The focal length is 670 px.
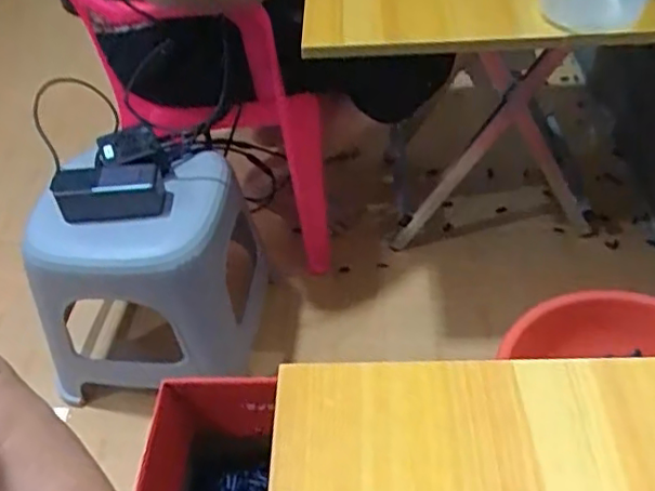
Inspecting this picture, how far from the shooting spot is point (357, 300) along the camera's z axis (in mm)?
1190

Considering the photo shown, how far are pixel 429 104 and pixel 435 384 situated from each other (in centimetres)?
73.0

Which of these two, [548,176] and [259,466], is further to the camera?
[548,176]

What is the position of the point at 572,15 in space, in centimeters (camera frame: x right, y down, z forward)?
(28.4, -26.7, 78.1)

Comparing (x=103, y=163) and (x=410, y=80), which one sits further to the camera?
(x=410, y=80)

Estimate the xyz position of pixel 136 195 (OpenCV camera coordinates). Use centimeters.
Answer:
(-24.7, -6.5, 87.3)

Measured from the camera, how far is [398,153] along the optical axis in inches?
50.33

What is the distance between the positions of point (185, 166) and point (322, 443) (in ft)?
1.99

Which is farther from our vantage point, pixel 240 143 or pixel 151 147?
pixel 240 143

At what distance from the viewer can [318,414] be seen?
1.428 ft

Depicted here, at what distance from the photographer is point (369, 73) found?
3.341 ft

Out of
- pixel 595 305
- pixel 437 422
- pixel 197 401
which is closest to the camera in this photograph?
pixel 437 422

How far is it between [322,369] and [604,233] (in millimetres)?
942

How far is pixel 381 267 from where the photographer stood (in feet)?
3.99

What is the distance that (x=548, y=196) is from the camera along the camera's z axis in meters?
1.28

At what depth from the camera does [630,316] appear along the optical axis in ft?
3.15

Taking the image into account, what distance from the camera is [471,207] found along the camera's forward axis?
1336mm

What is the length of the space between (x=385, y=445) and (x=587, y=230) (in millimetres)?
937

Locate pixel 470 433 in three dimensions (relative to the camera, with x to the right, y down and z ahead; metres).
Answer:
(0.088, 0.116, 0.416)

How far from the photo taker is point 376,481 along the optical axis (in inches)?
15.99

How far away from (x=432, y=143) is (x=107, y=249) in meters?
0.62

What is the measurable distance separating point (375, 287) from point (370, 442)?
0.79 metres

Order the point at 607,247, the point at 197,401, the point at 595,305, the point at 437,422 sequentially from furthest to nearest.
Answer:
the point at 607,247 → the point at 595,305 → the point at 197,401 → the point at 437,422
